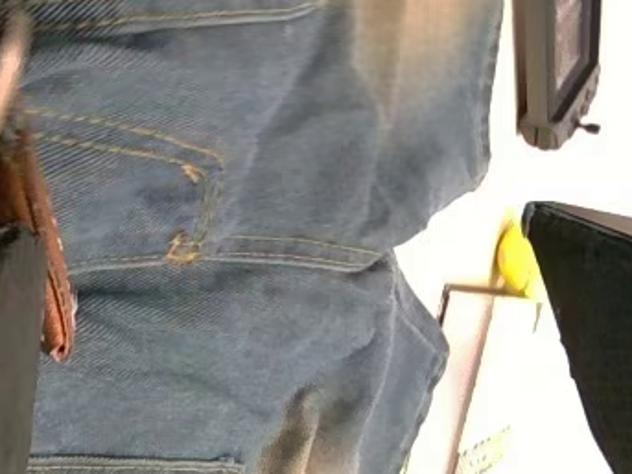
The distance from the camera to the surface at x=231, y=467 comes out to 29.5cm.
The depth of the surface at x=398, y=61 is 35.5cm.
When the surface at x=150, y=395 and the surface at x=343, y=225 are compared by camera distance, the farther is the surface at x=343, y=225.
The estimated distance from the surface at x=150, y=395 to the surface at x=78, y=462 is 3.1cm.
